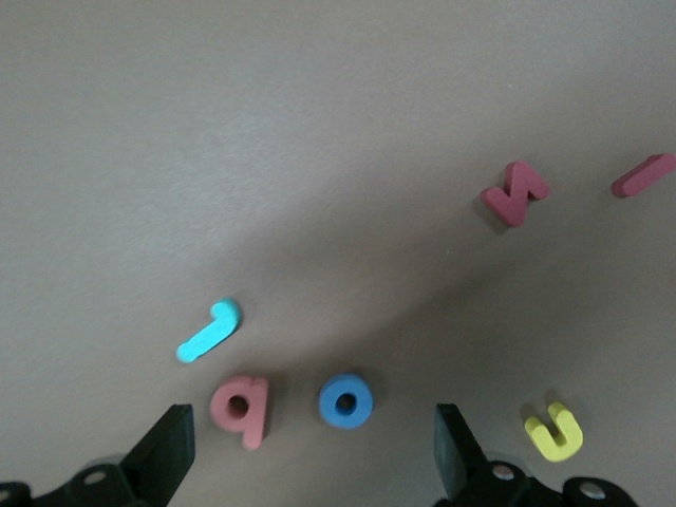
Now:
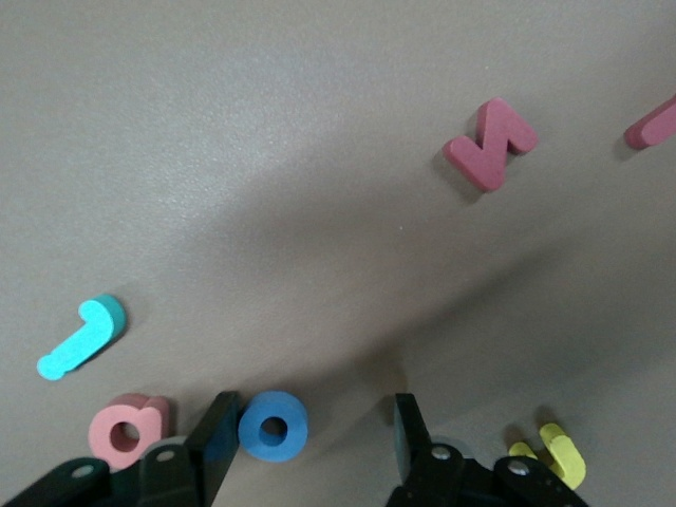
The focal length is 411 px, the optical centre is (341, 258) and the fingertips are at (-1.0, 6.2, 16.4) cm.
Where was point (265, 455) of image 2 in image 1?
[340, 423]
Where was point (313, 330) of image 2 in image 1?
[378, 327]
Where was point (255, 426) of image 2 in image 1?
[333, 401]
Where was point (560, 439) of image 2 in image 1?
[563, 414]
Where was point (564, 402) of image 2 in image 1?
[567, 387]
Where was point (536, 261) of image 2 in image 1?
[547, 278]
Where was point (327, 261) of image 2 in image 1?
[392, 276]
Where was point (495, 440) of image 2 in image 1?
[514, 416]
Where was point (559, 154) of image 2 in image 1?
[564, 200]
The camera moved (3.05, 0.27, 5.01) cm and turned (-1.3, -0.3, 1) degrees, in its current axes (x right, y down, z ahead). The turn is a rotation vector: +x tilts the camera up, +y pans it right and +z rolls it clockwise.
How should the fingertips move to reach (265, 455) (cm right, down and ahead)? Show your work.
In image 1: (340, 423)
Lens distortion: small
With the camera's turn undone = (340, 423) rotated by (1.3, 0.3, -1) degrees = (345, 412)
Disparity in x = 345 - 265 = 80 px
Pixels from centre = 345 - 341 = 4 px
Depth = (focal length * move right - pixels from centre * move ahead) / disparity = (411 * 3.05 - 4 * 5.01) / 80 = (1253.55 - 20.04) / 80 = 1233.51 / 80 = 15.4 cm
Right of the camera = (x - centre x) * depth / focal length = (265 - 341) * 15.4 / 411 = -2.8 cm
Down from the camera = (y - centre y) * depth / focal length = (455 - 258) * 15.4 / 411 = 7.4 cm
Offset = (right, down, depth) - fingertips = (-2.8, 7.4, 15.4) - (-1.0, 6.2, 16.4) = (-1.8, 1.2, -1.0) cm
Between the fingers? maybe
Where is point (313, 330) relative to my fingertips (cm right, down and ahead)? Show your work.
In image 1: (378, 327)
Lens distortion: small
With the camera's turn undone = (378, 327) rotated by (1.3, 0.3, -1) degrees = (381, 317)
Disparity in x = 381 - 313 = 68 px
Pixels from centre = 381 - 341 = 40 px
Depth = (focal length * move right - pixels from centre * move ahead) / disparity = (411 * 3.05 - 40 * 5.01) / 68 = (1253.55 - 200.4) / 68 = 1053.15 / 68 = 15.5 cm
Right of the camera = (x - centre x) * depth / focal length = (313 - 341) * 15.5 / 411 = -1.1 cm
Down from the camera = (y - centre y) * depth / focal length = (330 - 258) * 15.5 / 411 = 2.7 cm
Offset = (right, down, depth) - fingertips = (-1.1, 2.7, 15.5) - (-1.0, 6.2, 16.4) = (-0.1, -3.5, -0.9) cm
Between the fingers? no
